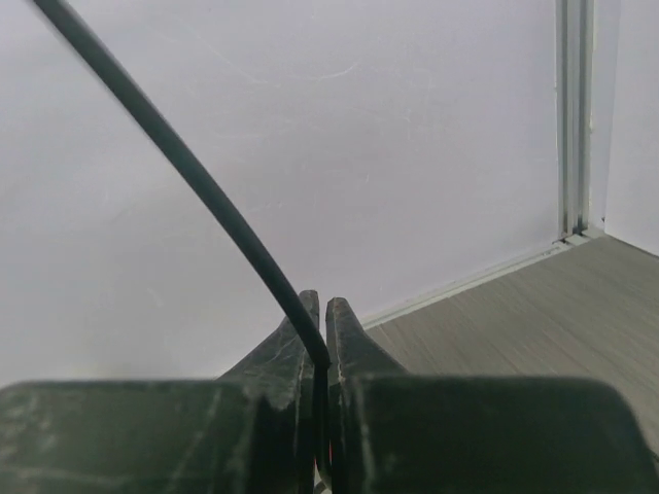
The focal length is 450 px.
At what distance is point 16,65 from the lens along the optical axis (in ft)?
1.429

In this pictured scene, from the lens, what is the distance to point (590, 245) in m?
0.603

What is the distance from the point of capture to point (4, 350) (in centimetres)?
54.5

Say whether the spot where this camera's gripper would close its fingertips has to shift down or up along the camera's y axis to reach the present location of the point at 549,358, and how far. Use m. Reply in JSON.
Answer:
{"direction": "down", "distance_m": 0.095}

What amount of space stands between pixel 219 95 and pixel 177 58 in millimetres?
55

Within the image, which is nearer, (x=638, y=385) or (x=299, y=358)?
(x=299, y=358)

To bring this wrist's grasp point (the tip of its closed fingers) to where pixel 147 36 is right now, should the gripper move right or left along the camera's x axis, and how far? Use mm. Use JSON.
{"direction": "left", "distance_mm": 183}

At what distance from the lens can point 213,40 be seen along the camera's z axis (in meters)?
0.472

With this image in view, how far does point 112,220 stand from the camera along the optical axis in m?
0.519

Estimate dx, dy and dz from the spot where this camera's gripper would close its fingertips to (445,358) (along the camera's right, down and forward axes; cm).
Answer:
(13.1, 10.4, 34.2)

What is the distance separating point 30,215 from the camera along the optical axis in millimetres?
493

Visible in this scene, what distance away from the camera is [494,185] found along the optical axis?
636 mm

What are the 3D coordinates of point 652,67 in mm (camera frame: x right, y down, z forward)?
(363, -202, 496)

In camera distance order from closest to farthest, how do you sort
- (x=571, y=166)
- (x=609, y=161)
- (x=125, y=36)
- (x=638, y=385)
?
(x=638, y=385) → (x=125, y=36) → (x=609, y=161) → (x=571, y=166)

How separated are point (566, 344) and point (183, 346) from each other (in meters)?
0.474

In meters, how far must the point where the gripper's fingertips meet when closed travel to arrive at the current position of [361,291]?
0.506

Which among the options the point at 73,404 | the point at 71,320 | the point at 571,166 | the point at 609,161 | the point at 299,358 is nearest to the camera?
the point at 73,404

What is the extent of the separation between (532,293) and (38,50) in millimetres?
602

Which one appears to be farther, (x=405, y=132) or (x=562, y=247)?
(x=562, y=247)

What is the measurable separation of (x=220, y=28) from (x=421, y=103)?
25.2cm

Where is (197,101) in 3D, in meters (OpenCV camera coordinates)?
(-0.146, -0.160, 0.491)

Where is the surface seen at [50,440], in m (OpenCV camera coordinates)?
(-0.020, 0.014, 0.032)

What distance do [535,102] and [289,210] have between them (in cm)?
36.4

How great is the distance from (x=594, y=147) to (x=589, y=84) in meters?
0.086

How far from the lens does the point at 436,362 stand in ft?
1.604

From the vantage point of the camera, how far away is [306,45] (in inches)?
19.60
